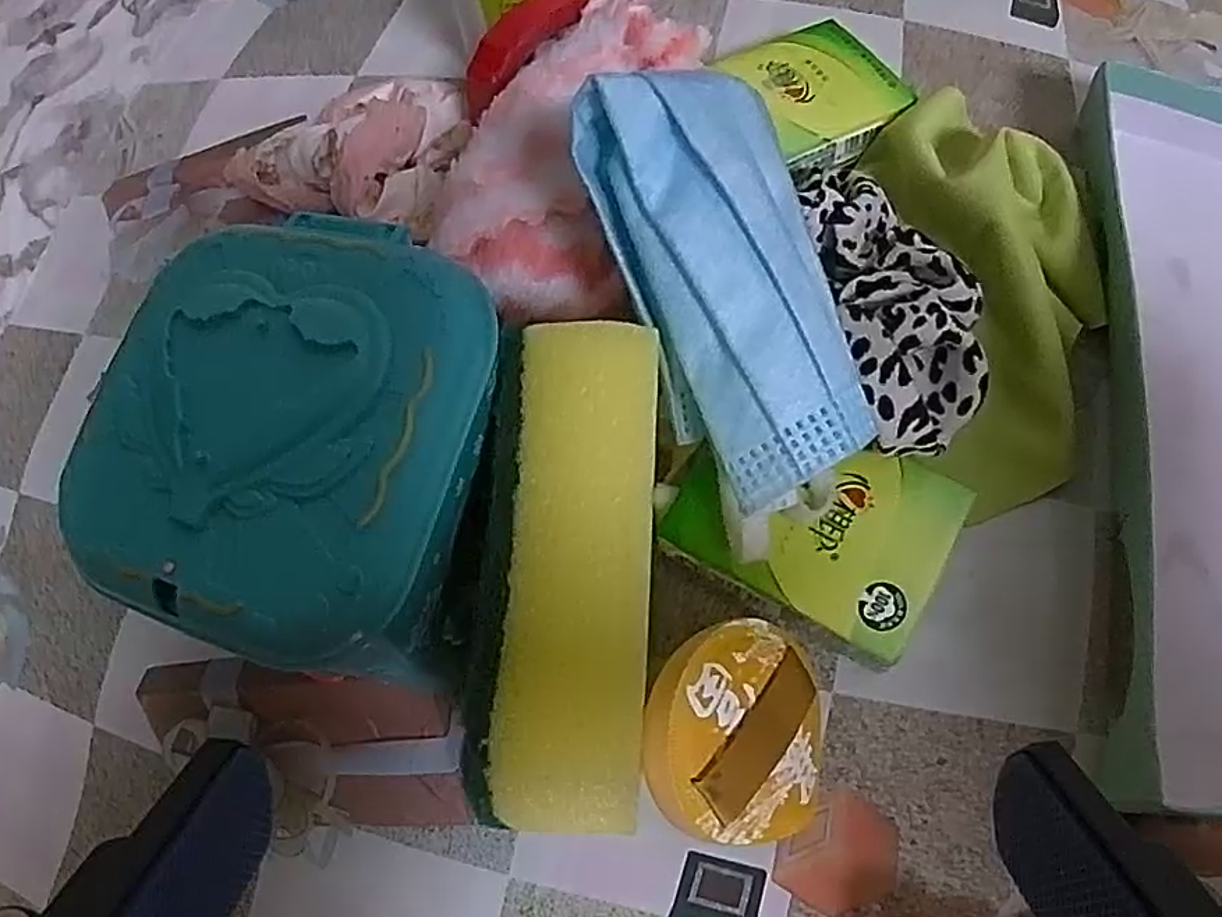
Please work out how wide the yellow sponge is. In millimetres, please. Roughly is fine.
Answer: 24 millimeters
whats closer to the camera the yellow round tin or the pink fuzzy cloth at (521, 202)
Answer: the yellow round tin
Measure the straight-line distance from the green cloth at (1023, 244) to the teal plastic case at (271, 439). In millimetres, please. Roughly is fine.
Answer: 188 millimeters
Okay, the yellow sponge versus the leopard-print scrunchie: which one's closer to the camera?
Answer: the yellow sponge
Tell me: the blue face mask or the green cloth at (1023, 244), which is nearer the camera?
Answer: the blue face mask
